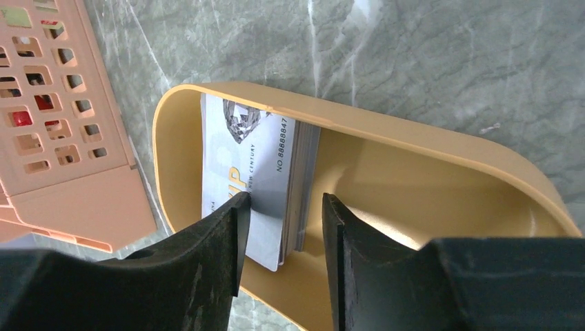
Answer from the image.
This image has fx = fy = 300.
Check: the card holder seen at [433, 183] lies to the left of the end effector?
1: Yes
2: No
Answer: 2
